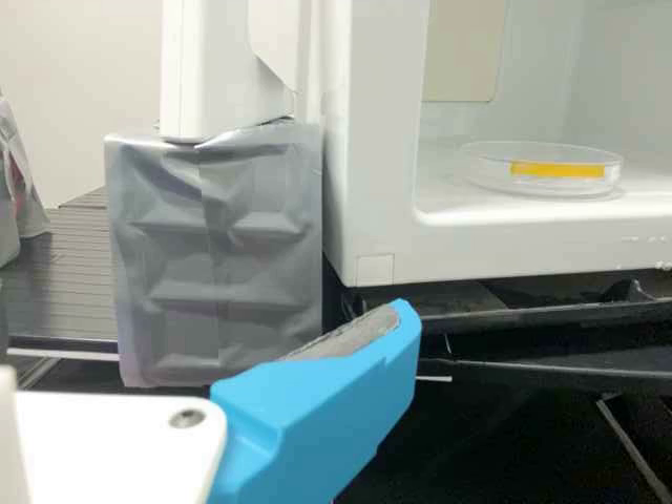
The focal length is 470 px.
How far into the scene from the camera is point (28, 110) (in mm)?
898

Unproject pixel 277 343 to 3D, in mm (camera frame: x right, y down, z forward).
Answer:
(-29, 46, 234)

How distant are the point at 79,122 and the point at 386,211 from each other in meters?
0.871

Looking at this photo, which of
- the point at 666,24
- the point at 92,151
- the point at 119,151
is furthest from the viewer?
the point at 92,151

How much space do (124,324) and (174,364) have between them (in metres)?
0.031

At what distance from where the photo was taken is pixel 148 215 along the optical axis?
21.2cm

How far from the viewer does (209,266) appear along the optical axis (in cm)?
21.9

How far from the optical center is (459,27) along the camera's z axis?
455mm

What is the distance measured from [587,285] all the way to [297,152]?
0.597ft

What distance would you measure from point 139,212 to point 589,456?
1.298 ft

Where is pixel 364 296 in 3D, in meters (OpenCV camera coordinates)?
(0.015, 0.024, 0.249)

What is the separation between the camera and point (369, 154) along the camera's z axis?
0.222 m

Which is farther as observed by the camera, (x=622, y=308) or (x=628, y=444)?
(x=628, y=444)

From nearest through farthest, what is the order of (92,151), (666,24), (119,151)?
(119,151), (666,24), (92,151)

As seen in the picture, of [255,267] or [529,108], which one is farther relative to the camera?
[529,108]

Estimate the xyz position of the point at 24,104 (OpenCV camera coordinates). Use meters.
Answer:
(-0.586, -0.277, 0.895)

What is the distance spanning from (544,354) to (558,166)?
10.2 centimetres

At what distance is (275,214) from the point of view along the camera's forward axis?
21.3cm

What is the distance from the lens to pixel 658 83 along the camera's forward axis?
1.301 ft

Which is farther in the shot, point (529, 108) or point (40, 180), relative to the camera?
point (40, 180)

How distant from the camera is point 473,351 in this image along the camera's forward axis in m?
0.253

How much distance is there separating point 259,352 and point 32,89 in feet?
2.978

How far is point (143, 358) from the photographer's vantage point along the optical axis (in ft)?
0.769
